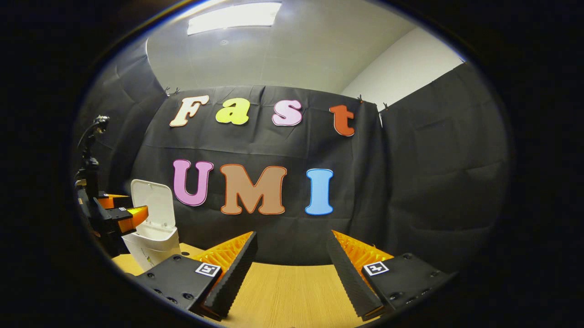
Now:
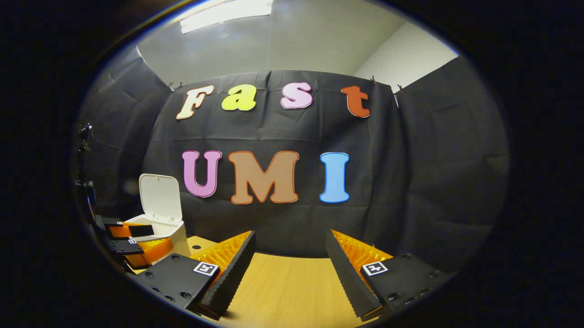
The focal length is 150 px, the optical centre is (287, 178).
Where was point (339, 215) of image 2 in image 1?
[323, 226]
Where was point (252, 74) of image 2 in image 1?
[246, 87]
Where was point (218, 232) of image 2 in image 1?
[207, 240]
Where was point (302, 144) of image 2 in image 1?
[290, 160]
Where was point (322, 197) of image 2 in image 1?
[307, 209]
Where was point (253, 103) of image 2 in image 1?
[246, 117]
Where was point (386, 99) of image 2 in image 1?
[371, 117]
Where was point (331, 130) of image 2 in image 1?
[318, 147]
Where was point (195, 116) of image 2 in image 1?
[188, 125]
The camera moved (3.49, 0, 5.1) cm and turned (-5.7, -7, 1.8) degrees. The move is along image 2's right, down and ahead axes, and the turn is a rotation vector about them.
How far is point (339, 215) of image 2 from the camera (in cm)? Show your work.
In image 1: (323, 226)
Lens distortion: too large to triangulate
Depth ≈ 76.4 cm
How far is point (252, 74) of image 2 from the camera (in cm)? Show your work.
In image 1: (246, 87)
Lens distortion: too large to triangulate
Depth ≈ 87.3 cm
